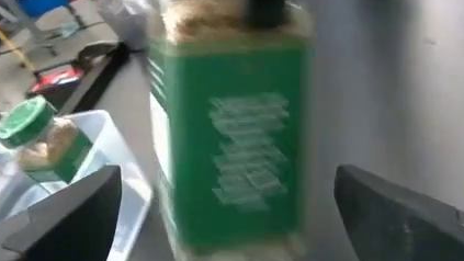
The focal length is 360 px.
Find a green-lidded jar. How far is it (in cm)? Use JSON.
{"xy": [44, 137], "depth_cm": 26.2}
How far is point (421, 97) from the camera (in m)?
0.253
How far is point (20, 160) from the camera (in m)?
0.267
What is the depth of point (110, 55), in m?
0.540
